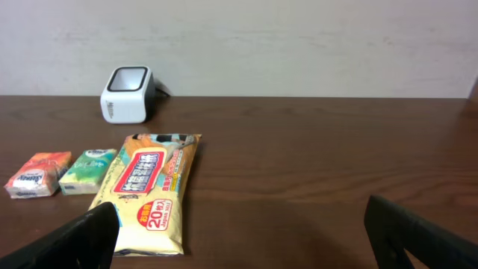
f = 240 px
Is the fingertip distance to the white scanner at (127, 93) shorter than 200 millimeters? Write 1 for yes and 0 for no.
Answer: 0
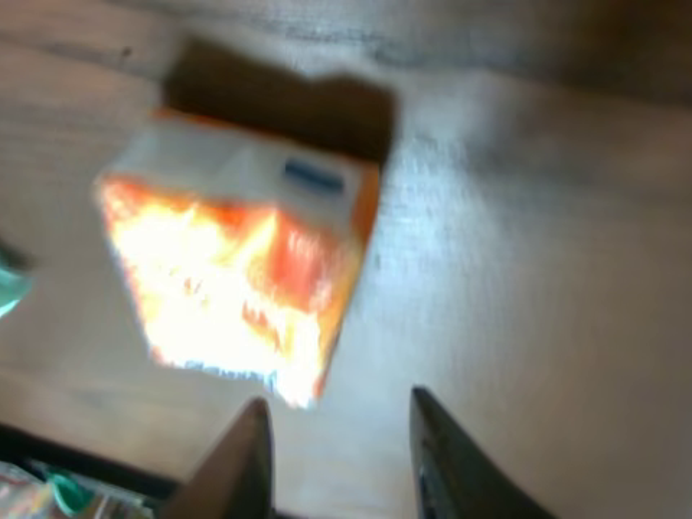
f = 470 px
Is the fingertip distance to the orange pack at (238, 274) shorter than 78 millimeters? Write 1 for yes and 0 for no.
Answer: 1
